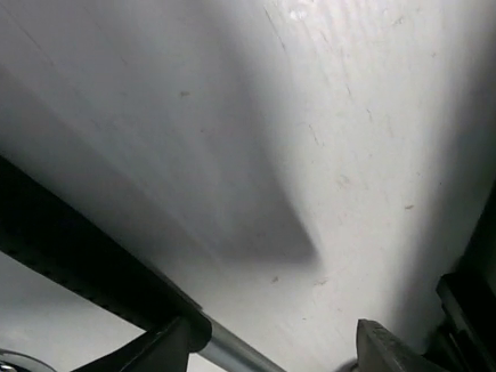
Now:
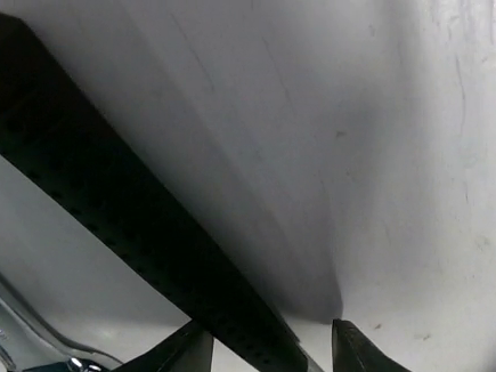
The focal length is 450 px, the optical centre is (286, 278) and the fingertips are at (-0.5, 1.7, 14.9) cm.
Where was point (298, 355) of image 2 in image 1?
[201, 320]
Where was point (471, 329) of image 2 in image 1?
[360, 267]
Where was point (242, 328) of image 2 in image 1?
[141, 303]
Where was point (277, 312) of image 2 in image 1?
[171, 282]
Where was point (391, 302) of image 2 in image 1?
[279, 252]
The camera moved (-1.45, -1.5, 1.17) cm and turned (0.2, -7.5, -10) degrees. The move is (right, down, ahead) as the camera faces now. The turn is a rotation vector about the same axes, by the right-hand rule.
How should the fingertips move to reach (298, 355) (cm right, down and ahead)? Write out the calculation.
In image 1: (201, 320)
Lens distortion: small
Corrected for the turn = (201, 320) rotated by (-0.2, 7.5, 10) degrees = (255, 311)
Shift in y = 311 - 355 = -44 px
Pixels from centre = 311 - 278 = 33 px
Depth = (focal length × move down - pixels from centre × move ahead) / shift = (450 × (-1.5) - 33 × 1.17) / (-44) = (-675 - 38.61) / (-44) = -713.61 / (-44) = 16.2 cm
Right of the camera = (x - centre x) × depth / focal length = (298 - 286) × 16.2 / 450 = 0.4 cm
Down from the camera = (y - centre y) × depth / focal length = (355 - 278) × 16.2 / 450 = 2.8 cm
Offset = (right, down, depth) - fingertips = (0.4, 2.8, 16.2) - (-0.5, 1.7, 14.9) = (0.9, 1.1, 1.3) cm
If I closed now, would that point be between the fingertips? maybe
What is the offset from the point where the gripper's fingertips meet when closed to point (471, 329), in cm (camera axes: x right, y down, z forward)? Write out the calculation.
In image 1: (360, 267)
Lens distortion: small
Corrected for the turn = (360, 267) rotated by (-0.2, 7.5, 10) degrees = (423, 287)
Shift in x = 423 - 471 = -48 px
Pixels from centre = 423 - 286 = 137 px
Depth = (focal length × move right - pixels from centre × move ahead) / shift = (450 × (-1.45) - 137 × 1.17) / (-48) = (-652.5 - 160.29) / (-48) = -812.79 / (-48) = 16.9 cm
Right of the camera = (x - centre x) × depth / focal length = (471 - 286) × 16.9 / 450 = 6.9 cm
Down from the camera = (y - centre y) × depth / focal length = (329 - 278) × 16.9 / 450 = 1.9 cm
Offset = (right, down, depth) - fingertips = (6.9, 1.9, 16.9) - (-0.5, 1.7, 14.9) = (7.4, 0.2, 2.0) cm
If I closed now, would that point be between the fingertips? no
